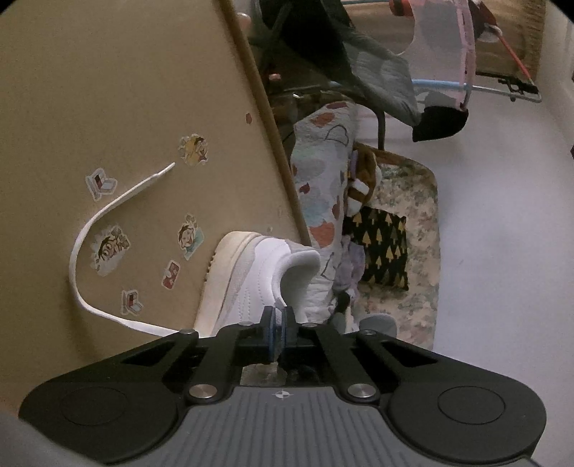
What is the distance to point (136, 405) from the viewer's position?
48 millimetres

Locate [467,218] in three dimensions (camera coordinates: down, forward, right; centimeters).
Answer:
(-18.4, 132.9, 110.2)

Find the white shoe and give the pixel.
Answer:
[248, 280]

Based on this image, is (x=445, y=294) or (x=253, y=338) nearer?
(x=253, y=338)

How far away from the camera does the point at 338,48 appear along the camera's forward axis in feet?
2.040

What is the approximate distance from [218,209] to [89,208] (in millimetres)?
121

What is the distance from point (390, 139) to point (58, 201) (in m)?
2.027

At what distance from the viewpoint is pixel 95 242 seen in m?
0.119

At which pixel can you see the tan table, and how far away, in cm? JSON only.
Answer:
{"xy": [108, 89], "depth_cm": 11.0}

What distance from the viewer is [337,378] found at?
2.57 inches

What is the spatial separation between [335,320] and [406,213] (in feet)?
2.491

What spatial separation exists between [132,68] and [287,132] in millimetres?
1156

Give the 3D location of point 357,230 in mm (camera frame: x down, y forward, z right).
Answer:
(-85, 1188, 335)

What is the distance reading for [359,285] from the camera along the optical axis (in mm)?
1201

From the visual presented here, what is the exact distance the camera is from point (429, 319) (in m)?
1.171

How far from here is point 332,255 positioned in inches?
35.06

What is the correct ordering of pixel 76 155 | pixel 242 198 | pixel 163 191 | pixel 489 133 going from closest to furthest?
1. pixel 76 155
2. pixel 163 191
3. pixel 242 198
4. pixel 489 133

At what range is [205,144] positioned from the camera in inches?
7.84

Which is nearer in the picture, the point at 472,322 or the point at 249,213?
the point at 249,213
